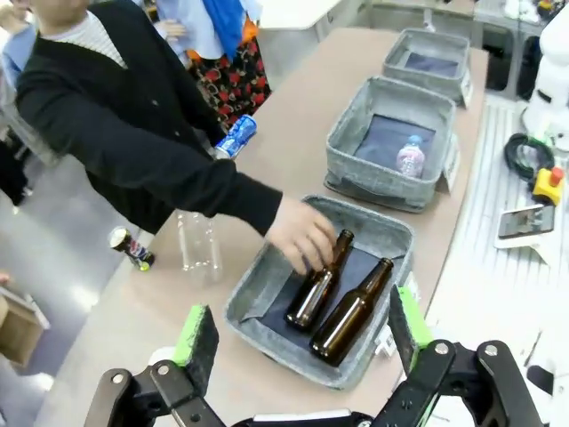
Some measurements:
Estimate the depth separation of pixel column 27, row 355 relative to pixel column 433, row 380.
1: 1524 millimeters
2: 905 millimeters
1
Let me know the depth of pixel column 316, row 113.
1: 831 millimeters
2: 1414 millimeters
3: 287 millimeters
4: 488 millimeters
1
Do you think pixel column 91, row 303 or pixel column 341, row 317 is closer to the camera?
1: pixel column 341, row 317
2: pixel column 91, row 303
1
